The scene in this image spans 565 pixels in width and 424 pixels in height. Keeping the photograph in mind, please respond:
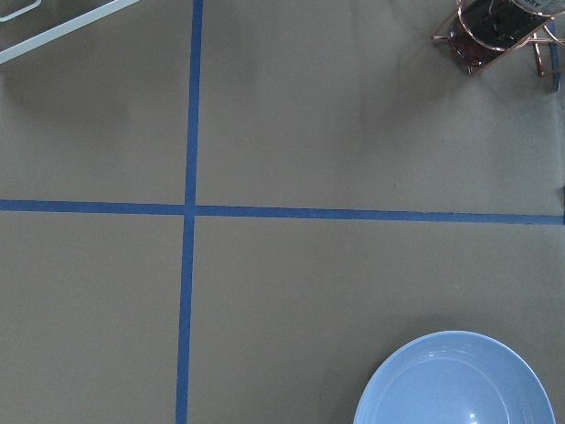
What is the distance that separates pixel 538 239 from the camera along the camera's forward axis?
0.45m

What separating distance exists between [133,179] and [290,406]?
255mm

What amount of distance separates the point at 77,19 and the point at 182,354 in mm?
333

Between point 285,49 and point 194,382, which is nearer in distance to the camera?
point 194,382

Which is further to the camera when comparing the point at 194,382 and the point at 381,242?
the point at 381,242

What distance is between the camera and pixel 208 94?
42.0cm

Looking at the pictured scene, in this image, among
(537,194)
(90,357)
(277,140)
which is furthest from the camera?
(537,194)

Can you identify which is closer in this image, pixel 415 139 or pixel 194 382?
pixel 194 382

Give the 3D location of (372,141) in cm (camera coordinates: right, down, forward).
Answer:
(9.3, -7.3, 44.0)

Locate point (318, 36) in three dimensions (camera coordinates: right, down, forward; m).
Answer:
(0.038, -0.185, 0.447)

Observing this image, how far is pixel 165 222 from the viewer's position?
1.303 ft

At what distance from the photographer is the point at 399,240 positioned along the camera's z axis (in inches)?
16.87

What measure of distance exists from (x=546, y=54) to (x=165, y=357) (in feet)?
1.72

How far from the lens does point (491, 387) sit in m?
0.41

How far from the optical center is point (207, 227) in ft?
1.32

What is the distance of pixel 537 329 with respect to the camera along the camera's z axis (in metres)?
0.44

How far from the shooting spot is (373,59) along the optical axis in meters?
0.45

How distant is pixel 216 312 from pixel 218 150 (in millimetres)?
155

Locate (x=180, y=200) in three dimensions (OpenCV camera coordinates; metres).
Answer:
(-0.096, -0.011, 0.402)

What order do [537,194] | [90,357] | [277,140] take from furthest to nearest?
[537,194] → [277,140] → [90,357]

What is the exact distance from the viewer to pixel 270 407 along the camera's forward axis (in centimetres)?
38.7

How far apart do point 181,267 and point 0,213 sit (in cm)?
16.7

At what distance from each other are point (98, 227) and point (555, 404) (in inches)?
18.89
